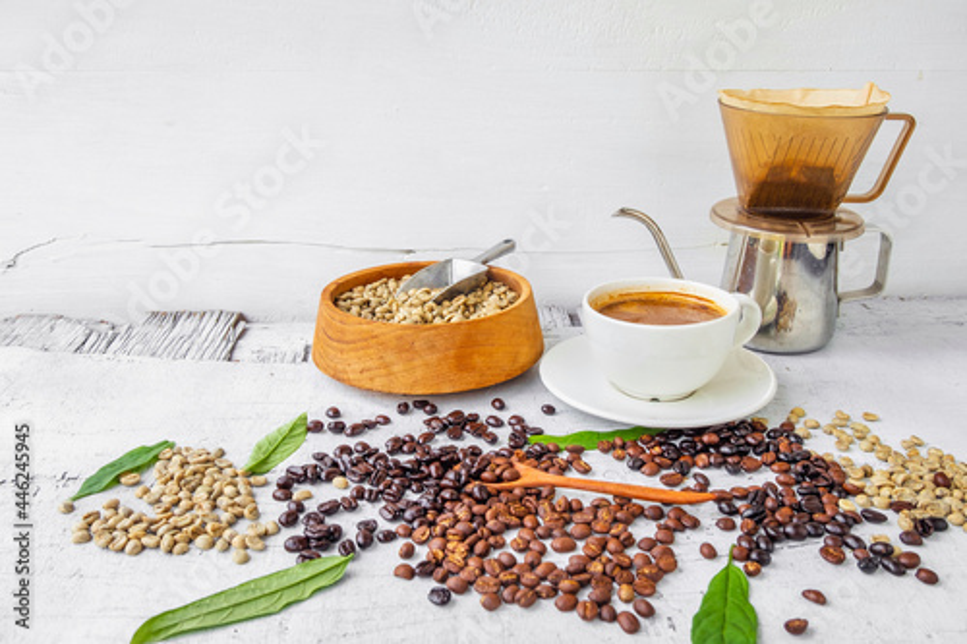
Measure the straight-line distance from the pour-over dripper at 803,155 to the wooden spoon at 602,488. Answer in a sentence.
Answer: Going straight from the pour-over dripper at 803,155 to the wooden spoon at 602,488 covers 282 mm.
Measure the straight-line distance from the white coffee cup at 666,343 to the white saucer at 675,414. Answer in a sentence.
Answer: Going straight from the white coffee cup at 666,343 to the white saucer at 675,414 covers 48 mm.
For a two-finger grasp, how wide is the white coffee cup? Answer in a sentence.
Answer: In reality, the white coffee cup is 106 mm wide.
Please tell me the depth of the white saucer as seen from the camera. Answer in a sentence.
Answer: The camera depth at the white saucer is 849 mm.
